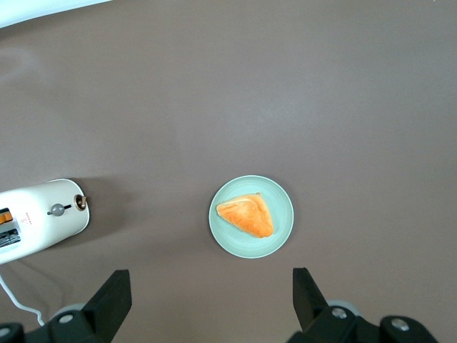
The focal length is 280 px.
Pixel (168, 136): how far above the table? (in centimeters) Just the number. 0.0
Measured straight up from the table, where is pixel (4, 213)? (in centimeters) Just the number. 14.8
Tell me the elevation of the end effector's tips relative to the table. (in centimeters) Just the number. 51.0
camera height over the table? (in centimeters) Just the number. 66.0
